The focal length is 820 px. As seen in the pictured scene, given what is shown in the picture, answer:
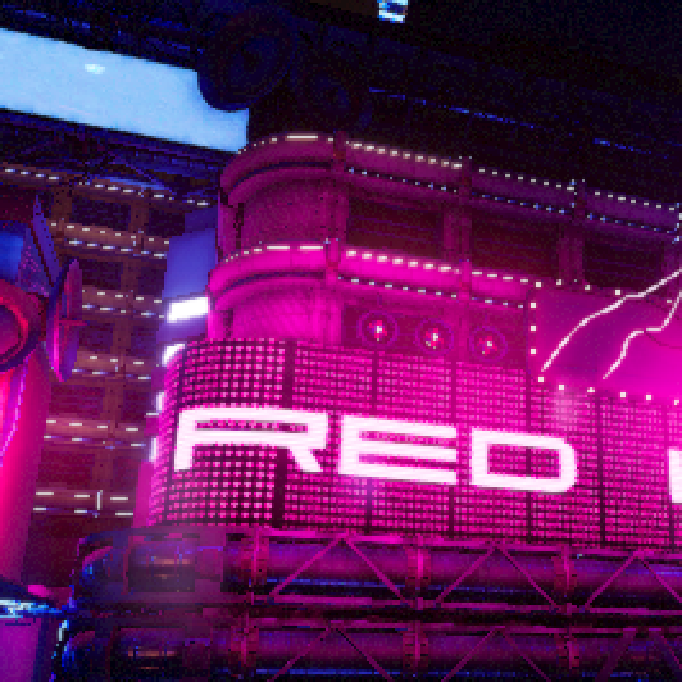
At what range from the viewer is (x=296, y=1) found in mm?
41305

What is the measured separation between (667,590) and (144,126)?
2952 centimetres

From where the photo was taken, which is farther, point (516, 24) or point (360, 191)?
point (516, 24)

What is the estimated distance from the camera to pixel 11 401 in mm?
36341

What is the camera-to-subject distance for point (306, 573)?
24551 millimetres

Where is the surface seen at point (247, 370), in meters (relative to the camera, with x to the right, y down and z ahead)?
(-2.90, 1.13, 28.24)

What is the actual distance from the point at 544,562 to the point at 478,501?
3149 mm

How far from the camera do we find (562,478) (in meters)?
28.3

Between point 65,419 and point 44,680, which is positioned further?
point 65,419

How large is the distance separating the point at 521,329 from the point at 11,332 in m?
20.3

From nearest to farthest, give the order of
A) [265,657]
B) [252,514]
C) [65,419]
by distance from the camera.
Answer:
[265,657] → [252,514] → [65,419]

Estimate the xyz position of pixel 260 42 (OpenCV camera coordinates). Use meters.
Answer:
(-2.94, -12.02, 36.45)

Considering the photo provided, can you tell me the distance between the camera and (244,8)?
41.0 meters

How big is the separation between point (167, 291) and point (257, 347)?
1967cm

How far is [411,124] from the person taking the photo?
44123 mm

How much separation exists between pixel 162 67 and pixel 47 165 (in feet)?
22.3

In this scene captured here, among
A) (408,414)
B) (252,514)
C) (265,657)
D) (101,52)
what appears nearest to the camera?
(265,657)

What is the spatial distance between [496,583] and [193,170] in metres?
25.0

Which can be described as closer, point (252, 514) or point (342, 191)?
point (252, 514)

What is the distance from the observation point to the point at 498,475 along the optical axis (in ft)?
91.8

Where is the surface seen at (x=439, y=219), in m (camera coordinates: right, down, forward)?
(4.21, -4.79, 33.84)

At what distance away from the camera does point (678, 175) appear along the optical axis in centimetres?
4609

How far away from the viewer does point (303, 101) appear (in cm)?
3401
